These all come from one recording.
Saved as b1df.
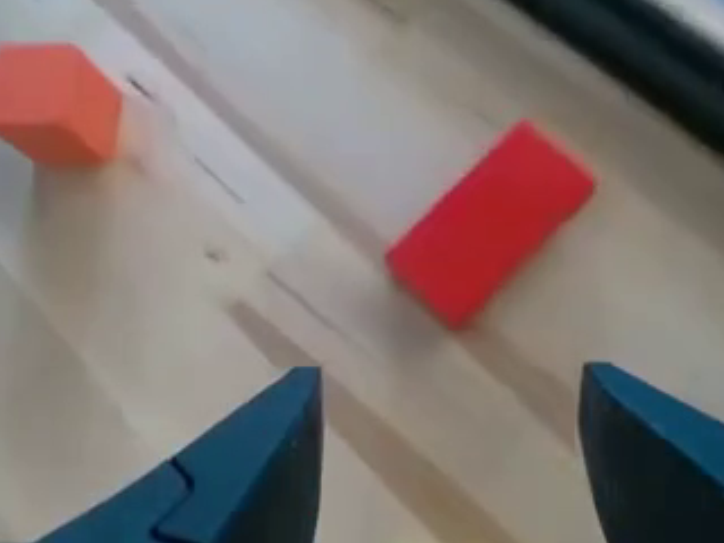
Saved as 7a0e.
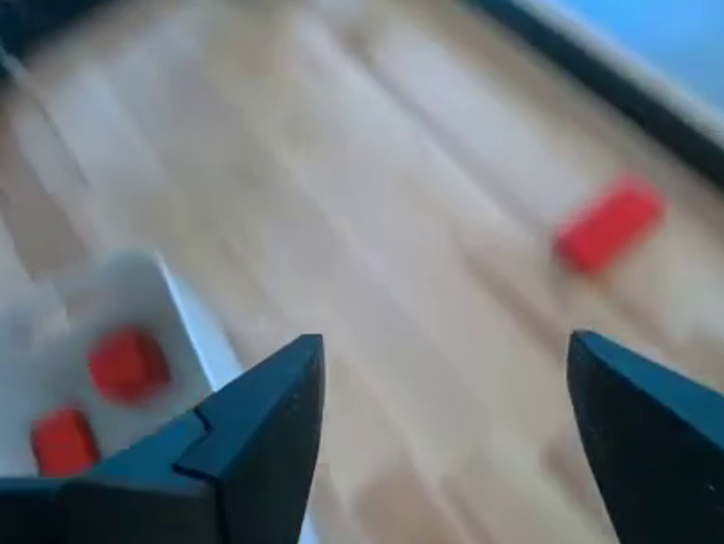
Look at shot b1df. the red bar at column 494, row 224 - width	31 mm.
